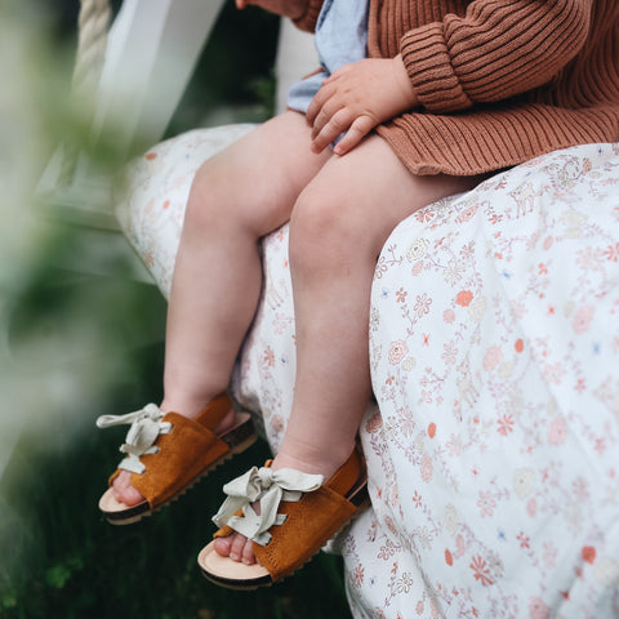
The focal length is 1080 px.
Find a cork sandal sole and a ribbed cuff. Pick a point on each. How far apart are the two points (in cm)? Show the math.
Cork sandal sole: at (258, 571), depth ≈ 71.8 cm
Ribbed cuff: at (432, 70), depth ≈ 75.1 cm
Difference in the image plane ≈ 36.2 cm
Depth difference = 75.1 − 71.8 = 3.3 cm
Total distance = √(difference in the image plane² + depth difference²) = √(36.2² + 3.3²) = 36.4 cm
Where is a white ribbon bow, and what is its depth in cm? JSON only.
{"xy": [267, 498], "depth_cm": 71.3}
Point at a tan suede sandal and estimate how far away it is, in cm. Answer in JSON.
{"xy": [283, 521], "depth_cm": 71.7}
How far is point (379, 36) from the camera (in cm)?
83.1
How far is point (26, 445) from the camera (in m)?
0.95
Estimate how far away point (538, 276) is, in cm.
62.1
